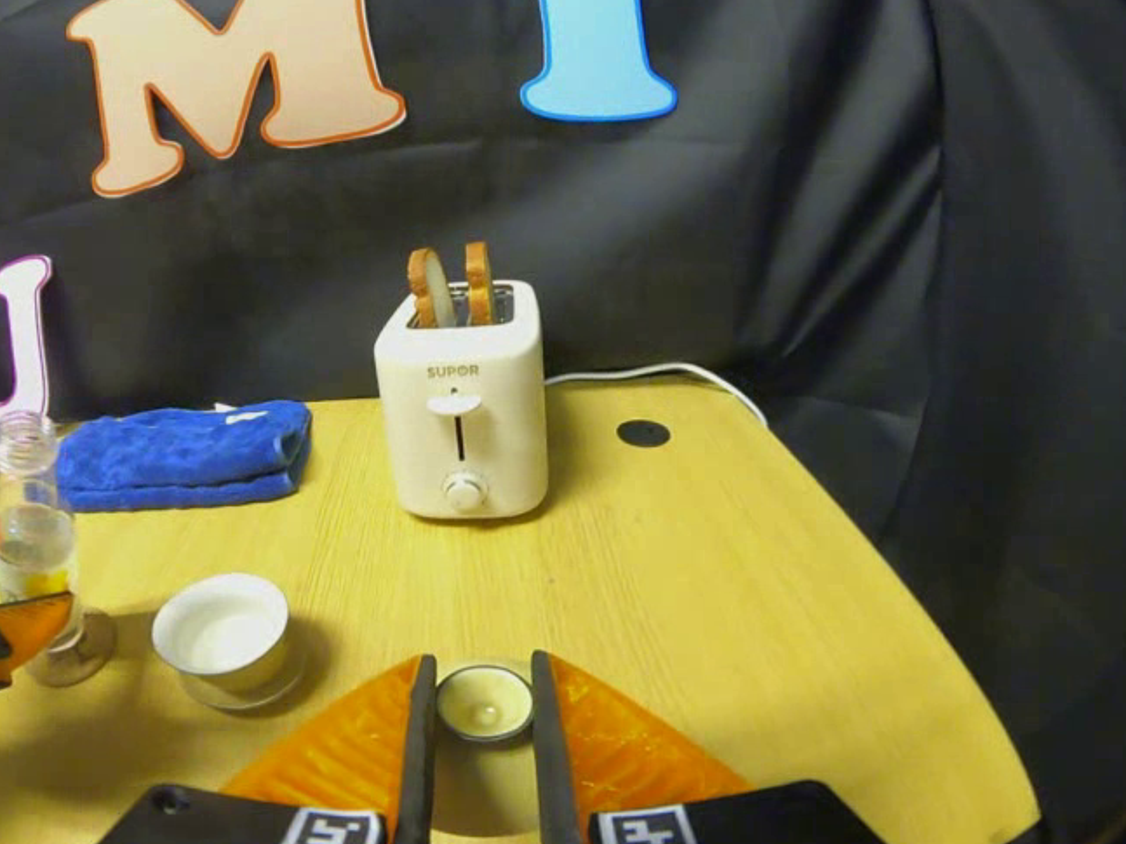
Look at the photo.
The breadth of the toaster is about 12 centimetres.
Comparing the toaster with the blue towel, the nearer to the camera is the toaster.
